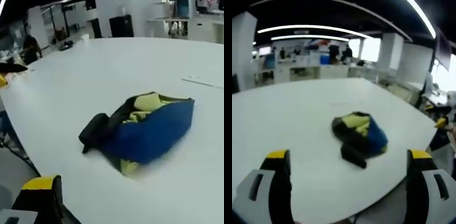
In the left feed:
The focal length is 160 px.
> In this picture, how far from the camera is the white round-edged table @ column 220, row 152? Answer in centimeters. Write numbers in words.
Twenty-nine centimetres.
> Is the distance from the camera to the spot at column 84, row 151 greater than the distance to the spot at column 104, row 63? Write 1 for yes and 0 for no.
0
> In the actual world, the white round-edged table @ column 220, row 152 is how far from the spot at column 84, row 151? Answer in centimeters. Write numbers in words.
Thirty-two centimetres.
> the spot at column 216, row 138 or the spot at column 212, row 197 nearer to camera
The spot at column 212, row 197.
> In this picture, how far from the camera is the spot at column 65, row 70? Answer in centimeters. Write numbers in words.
One hundred centimetres.
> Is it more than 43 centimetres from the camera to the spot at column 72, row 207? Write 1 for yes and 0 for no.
0
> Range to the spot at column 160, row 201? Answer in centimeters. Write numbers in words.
Twenty-six centimetres.
